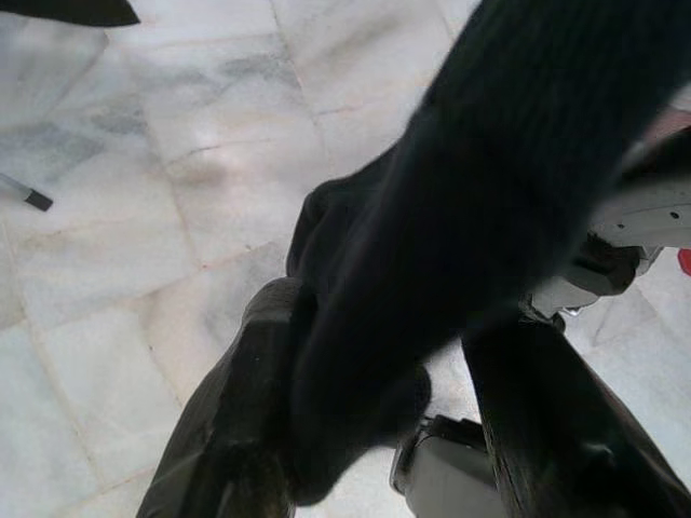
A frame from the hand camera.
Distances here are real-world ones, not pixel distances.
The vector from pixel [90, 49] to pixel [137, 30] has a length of ten centimetres.
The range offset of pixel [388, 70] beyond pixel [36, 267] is fourteen centimetres.
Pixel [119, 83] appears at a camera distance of eighty-three centimetres.
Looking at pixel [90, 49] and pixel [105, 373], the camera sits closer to pixel [105, 373].
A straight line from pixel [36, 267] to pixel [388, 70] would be seventy-three centimetres long.
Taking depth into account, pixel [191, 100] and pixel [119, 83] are fourteen centimetres apart.
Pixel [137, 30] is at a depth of eighty-six centimetres.
